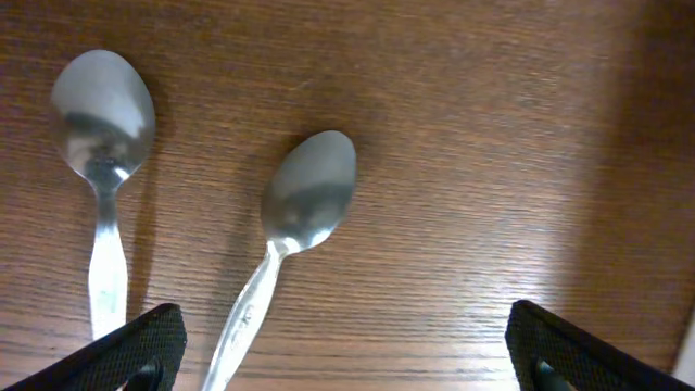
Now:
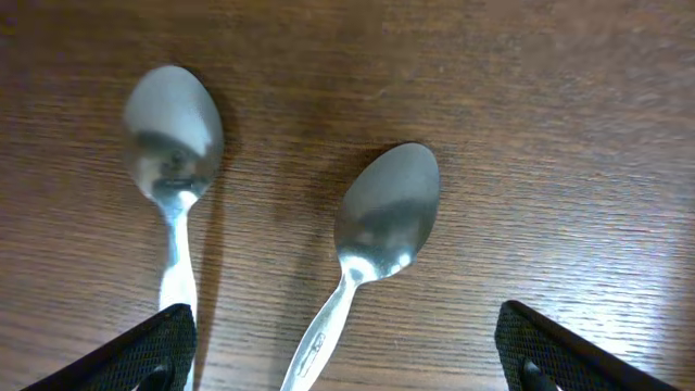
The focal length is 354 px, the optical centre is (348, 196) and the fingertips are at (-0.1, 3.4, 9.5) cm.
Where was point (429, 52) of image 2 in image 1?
[346, 51]
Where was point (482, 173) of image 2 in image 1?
[394, 158]
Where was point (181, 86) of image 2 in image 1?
[114, 70]
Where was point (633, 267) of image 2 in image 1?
[520, 241]
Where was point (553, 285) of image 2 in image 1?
[456, 258]
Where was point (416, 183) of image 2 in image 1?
[335, 167]
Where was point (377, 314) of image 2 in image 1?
[303, 288]
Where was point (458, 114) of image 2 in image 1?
[373, 106]
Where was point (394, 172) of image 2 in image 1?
[316, 157]
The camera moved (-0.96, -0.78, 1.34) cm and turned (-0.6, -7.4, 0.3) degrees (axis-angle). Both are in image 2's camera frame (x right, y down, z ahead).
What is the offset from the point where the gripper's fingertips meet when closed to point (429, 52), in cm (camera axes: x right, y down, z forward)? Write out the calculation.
Match in image 1: (346, 51)
Lens distortion: small
With the camera's turn undone = (346, 51) rotated by (0.6, 7.4, -0.3) degrees = (391, 45)
Shift in x = 391 - 429 = -38 px
Pixels from centre = 391 - 348 = 43 px
Depth = (focal length * move right - pixels from centre * move ahead) / shift = (354 * (-0.96) - 43 * 1.34) / (-38) = (-339.84 - 57.62) / (-38) = -397.46 / (-38) = 10.5 cm
Right of the camera = (x - centre x) * depth / focal length = (429 - 348) * 10.5 / 354 = 2.4 cm
Down from the camera = (y - centre y) * depth / focal length = (52 - 196) * 10.5 / 354 = -4.3 cm
Offset = (right, down, depth) - fingertips = (2.4, -4.3, 10.5) - (-0.1, 3.4, 9.5) = (2.5, -7.7, 1.0) cm
Would the fingertips close on that exact spot? no
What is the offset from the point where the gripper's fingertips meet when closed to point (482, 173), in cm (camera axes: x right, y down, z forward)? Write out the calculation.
Match in image 1: (394, 158)
Lens distortion: small
With the camera's turn undone = (394, 158) rotated by (0.6, 7.4, -0.3) degrees = (441, 153)
Shift in x = 441 - 482 = -41 px
Pixels from centre = 441 - 348 = 93 px
Depth = (focal length * move right - pixels from centre * move ahead) / shift = (354 * (-0.96) - 93 * 1.34) / (-41) = (-339.84 - 124.62) / (-41) = -464.46 / (-41) = 11.3 cm
Right of the camera = (x - centre x) * depth / focal length = (482 - 348) * 11.3 / 354 = 4.3 cm
Down from the camera = (y - centre y) * depth / focal length = (173 - 196) * 11.3 / 354 = -0.7 cm
Offset = (right, down, depth) - fingertips = (4.3, -0.7, 11.3) - (-0.1, 3.4, 9.5) = (4.4, -4.1, 1.8) cm
Would the fingertips close on that exact spot? no
